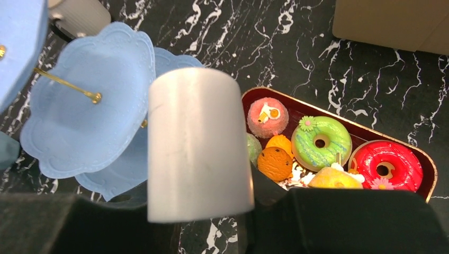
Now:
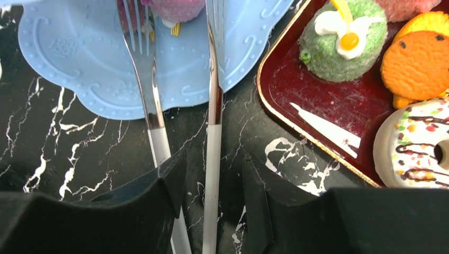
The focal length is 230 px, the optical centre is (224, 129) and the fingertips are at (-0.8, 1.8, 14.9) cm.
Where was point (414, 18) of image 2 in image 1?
[271, 138]
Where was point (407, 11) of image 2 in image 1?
[269, 134]
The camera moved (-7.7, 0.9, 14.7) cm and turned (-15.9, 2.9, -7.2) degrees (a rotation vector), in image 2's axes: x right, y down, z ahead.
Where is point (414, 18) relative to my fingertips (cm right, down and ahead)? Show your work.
Match in image 1: (271, 138)
Lens distortion: small
Corrected for the turn = (271, 138) rotated by (15.9, -2.9, 7.2) degrees = (263, 79)
Disparity in x = 263 - 414 = -151 px
Pixels from centre = 263 - 224 = 39 px
Depth = (focal length * move right - pixels from centre * move ahead) / disparity = (230 * (-7.7) - 39 * 14.7) / (-151) = (-1771 - 573.3) / (-151) = -2344.3 / (-151) = 15.5 cm
Right of the camera = (x - centre x) * depth / focal length = (414 - 224) * 15.5 / 230 = 12.8 cm
Down from the camera = (y - centre y) * depth / focal length = (18 - 129) * 15.5 / 230 = -7.5 cm
From the fingertips = (right, down, depth) - fingertips = (12.8, -7.5, 15.5) - (-0.8, 1.8, 14.9) = (13.6, -9.3, 0.6) cm
Would closing now pinch that exact spot? no
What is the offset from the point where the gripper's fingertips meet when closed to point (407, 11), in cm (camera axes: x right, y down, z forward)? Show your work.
Match in image 1: (269, 134)
Lens distortion: small
Corrected for the turn = (269, 134) rotated by (15.9, -2.9, 7.2) degrees = (261, 74)
Disparity in x = 261 - 407 = -146 px
Pixels from centre = 261 - 224 = 37 px
Depth = (focal length * move right - pixels from centre * move ahead) / disparity = (230 * (-7.7) - 37 * 14.7) / (-146) = (-1771 - 543.9) / (-146) = -2314.9 / (-146) = 15.9 cm
Right of the camera ≈ 12.8 cm
Down from the camera ≈ -8.3 cm
From the fingertips = (right, down, depth) - fingertips = (12.8, -8.3, 15.9) - (-0.8, 1.8, 14.9) = (13.6, -10.1, 1.0) cm
Would closing now pinch that exact spot? no
